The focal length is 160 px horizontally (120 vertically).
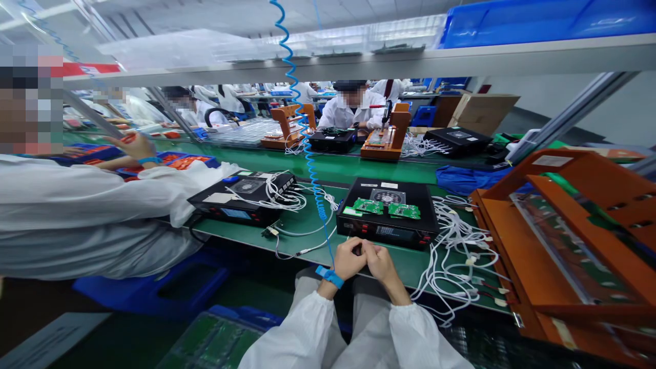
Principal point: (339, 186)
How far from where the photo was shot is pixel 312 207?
23.41 inches

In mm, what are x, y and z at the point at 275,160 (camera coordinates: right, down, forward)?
(-469, -254, 1167)

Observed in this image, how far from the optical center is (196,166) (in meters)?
0.705

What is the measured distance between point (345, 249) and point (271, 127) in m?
1.388

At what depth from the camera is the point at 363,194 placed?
0.467m

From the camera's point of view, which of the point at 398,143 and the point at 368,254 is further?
the point at 398,143

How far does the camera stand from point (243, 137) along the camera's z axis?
1055 mm

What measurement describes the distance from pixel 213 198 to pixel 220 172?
278 mm

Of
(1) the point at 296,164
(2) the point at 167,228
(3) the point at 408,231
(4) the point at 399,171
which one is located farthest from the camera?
(1) the point at 296,164

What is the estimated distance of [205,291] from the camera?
87.7 cm

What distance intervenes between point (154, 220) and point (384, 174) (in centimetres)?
114.8

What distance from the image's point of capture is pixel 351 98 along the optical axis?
0.979 meters

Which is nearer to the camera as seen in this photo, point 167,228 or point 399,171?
point 167,228

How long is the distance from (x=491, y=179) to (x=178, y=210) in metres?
1.200

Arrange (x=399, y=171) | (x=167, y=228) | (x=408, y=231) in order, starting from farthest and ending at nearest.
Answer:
(x=399, y=171) > (x=167, y=228) > (x=408, y=231)

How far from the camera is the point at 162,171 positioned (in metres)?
0.564

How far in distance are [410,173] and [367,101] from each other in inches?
27.50

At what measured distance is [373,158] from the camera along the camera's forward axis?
0.880 meters

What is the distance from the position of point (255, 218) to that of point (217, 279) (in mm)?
875

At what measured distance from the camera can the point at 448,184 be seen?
0.647 m

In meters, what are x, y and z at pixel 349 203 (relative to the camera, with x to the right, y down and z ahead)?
(0.025, 0.060, 0.434)

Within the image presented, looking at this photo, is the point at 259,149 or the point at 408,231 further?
the point at 259,149

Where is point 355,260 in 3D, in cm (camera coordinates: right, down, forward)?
(3.4, 21.9, 35.9)
